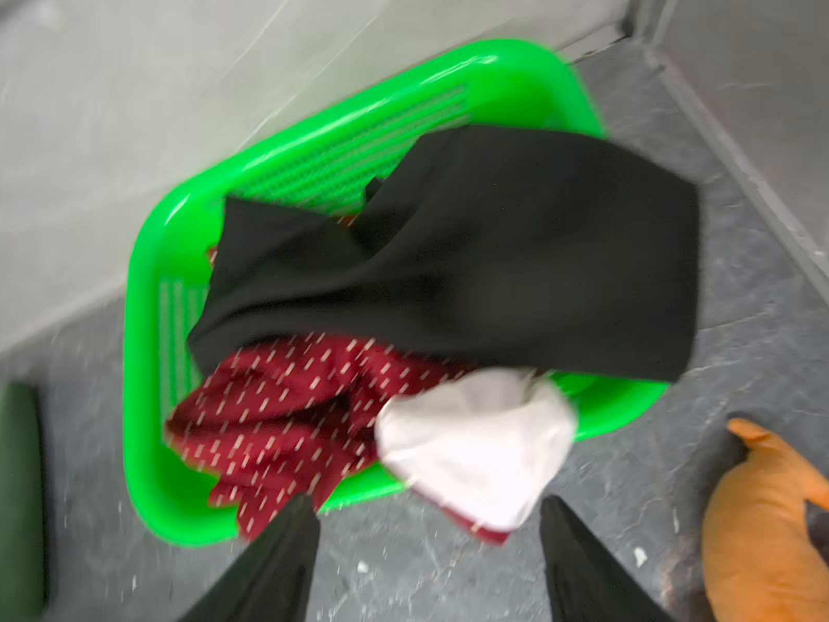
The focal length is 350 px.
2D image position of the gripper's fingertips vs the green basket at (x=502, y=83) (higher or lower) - Lower
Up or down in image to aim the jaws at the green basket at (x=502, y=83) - Up
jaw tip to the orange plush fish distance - 22 centimetres
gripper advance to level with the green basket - 25 centimetres
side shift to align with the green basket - Right: 5 centimetres
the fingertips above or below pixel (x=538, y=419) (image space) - Below
